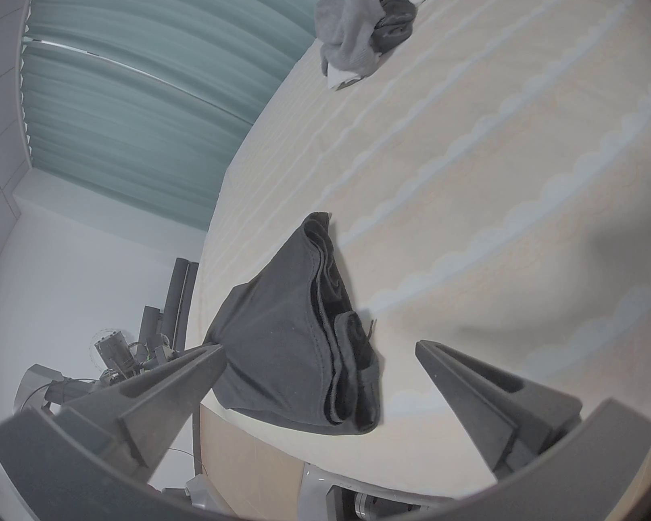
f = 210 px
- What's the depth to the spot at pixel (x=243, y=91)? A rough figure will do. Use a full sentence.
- Relative to the camera, the spot at pixel (x=243, y=91) sits at a depth of 1125 mm.
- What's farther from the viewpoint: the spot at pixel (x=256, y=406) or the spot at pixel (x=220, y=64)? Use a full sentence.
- Of the spot at pixel (x=256, y=406) and the spot at pixel (x=220, y=64), the one with the larger depth is the spot at pixel (x=220, y=64).
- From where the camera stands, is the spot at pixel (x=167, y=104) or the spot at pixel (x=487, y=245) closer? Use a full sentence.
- Comparing how far the spot at pixel (x=167, y=104) and the spot at pixel (x=487, y=245) are from the camera, the nearer is the spot at pixel (x=487, y=245).
